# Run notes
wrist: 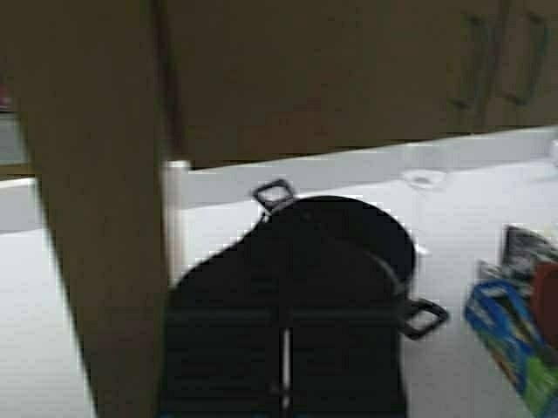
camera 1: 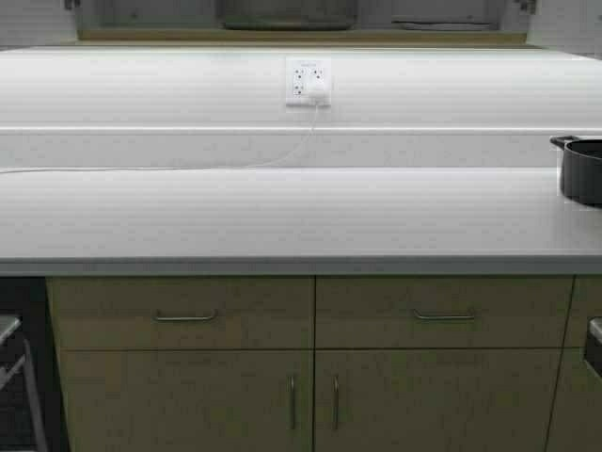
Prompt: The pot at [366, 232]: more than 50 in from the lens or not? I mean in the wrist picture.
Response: no

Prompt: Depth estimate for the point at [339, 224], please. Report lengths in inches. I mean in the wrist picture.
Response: 33.3 in

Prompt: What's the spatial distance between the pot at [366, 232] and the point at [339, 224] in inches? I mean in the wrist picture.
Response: 1.7 in

